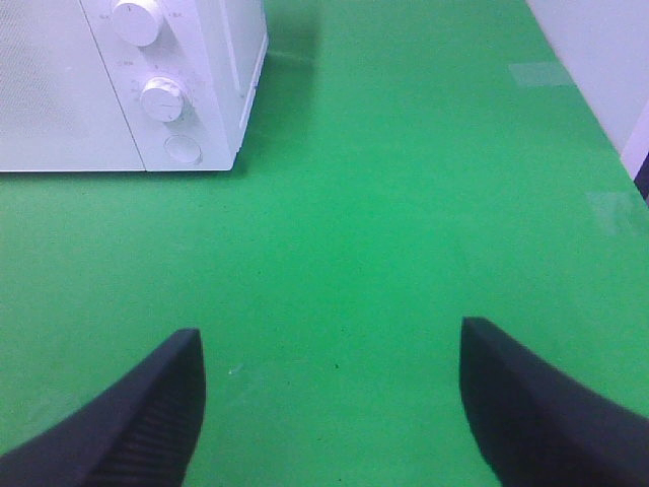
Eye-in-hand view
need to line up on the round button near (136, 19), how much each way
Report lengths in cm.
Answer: left: 14.0; up: 7.9
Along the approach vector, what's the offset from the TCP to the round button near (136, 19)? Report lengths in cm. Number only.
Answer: 33.1
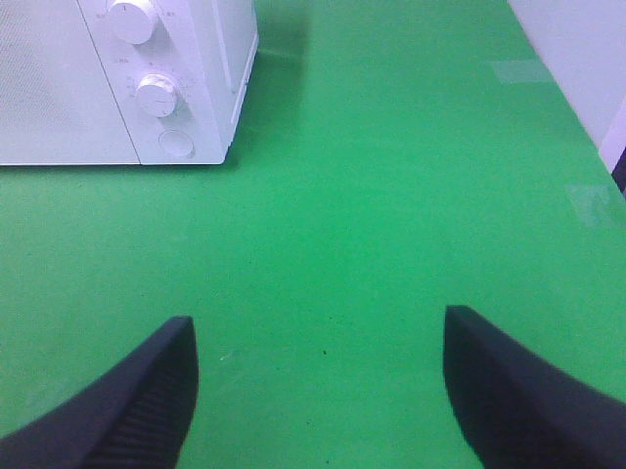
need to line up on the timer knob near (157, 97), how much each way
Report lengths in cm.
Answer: left: 13.6; up: 1.4
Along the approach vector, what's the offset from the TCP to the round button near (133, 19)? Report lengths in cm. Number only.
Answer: 33.1
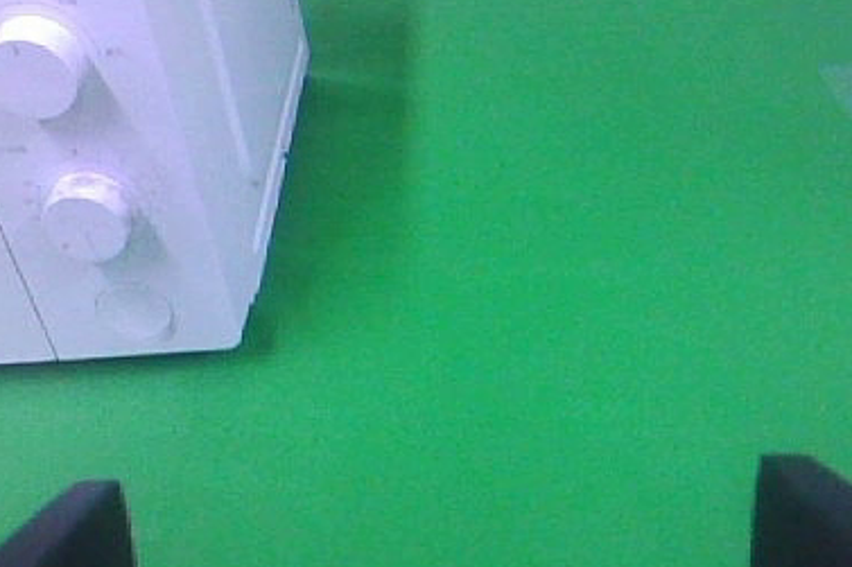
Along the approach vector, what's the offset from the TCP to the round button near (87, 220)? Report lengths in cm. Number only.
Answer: 35.2
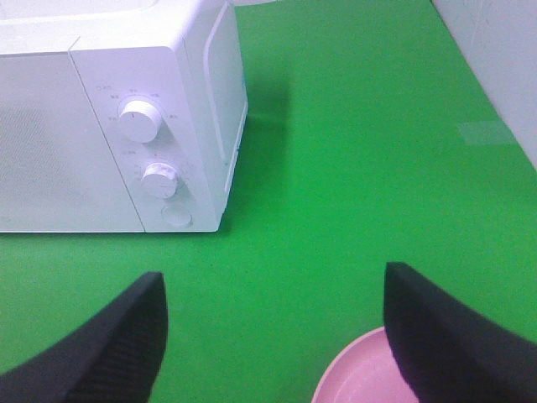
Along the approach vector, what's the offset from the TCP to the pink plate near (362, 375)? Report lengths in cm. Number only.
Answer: 19.1
